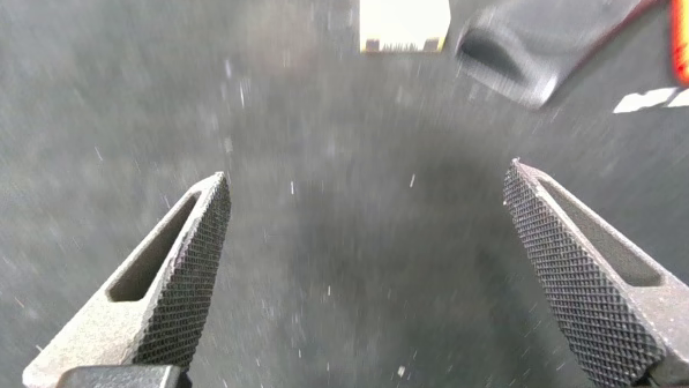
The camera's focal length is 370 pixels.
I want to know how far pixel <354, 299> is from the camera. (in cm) 20.4 centimetres
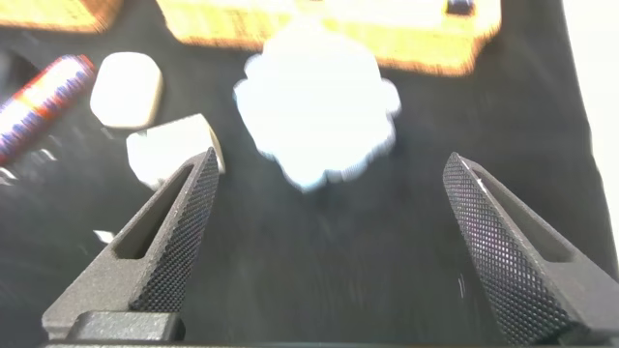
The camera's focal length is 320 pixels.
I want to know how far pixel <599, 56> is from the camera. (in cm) 37.5 centimetres
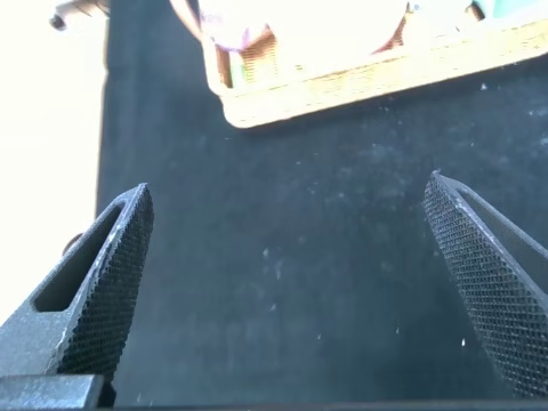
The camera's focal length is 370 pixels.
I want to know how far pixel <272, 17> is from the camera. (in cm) 40.7 centimetres
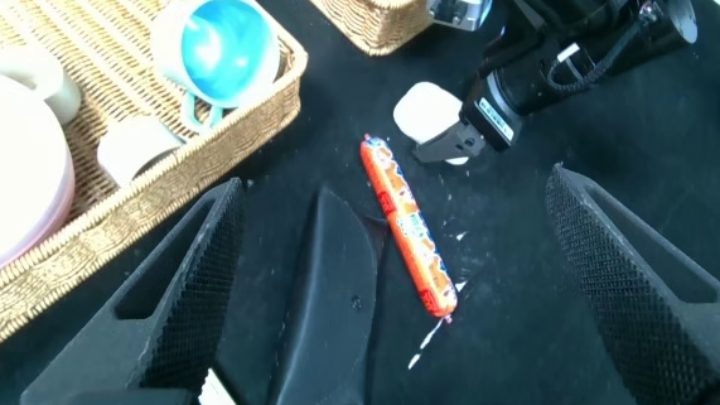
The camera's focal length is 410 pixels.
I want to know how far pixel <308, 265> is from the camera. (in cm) 29.7 centimetres
